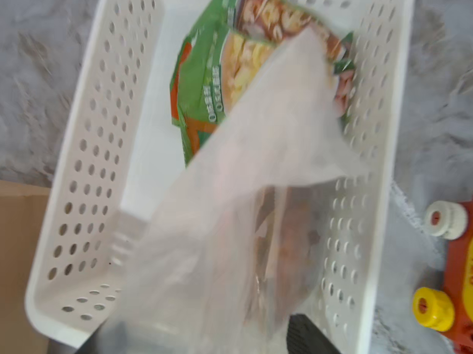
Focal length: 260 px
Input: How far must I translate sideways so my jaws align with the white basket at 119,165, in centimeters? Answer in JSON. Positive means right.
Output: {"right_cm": -8.4}
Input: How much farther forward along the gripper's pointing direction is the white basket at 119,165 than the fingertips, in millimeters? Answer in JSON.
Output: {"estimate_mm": 159}
